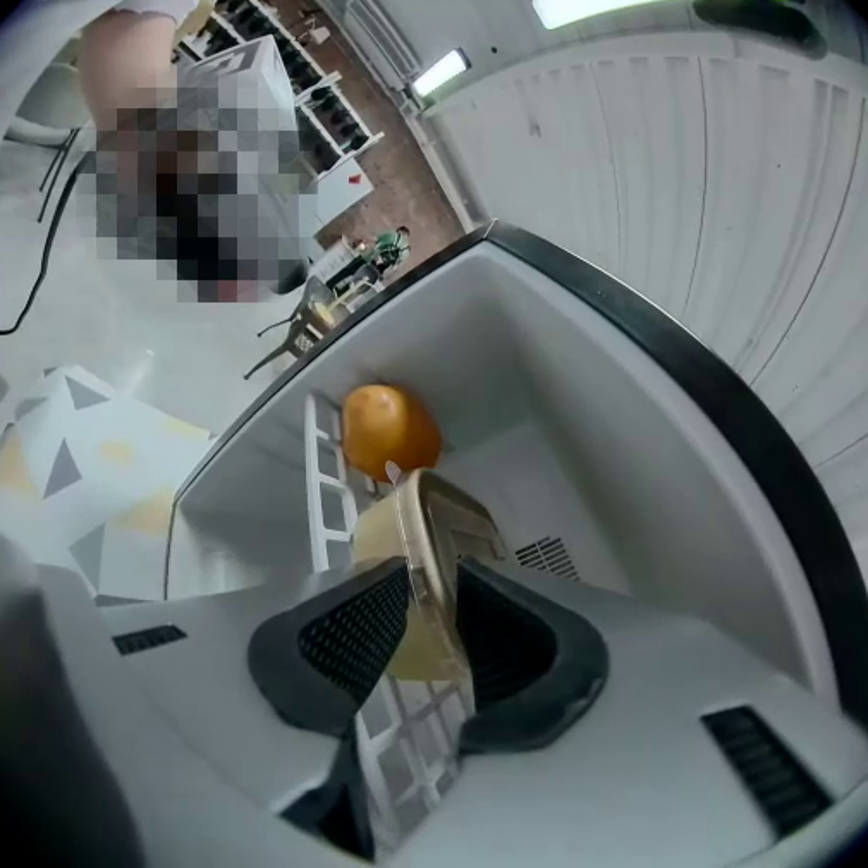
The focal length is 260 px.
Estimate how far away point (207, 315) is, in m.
1.342
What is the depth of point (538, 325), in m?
0.127
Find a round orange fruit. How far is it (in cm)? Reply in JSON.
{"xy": [389, 430], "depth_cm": 16.1}
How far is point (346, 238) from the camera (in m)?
3.505
